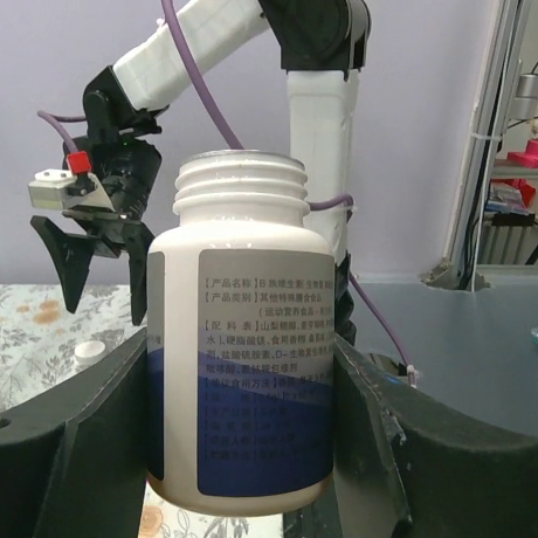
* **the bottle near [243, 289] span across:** 45 mm
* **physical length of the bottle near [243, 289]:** 84 mm
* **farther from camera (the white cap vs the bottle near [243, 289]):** the white cap
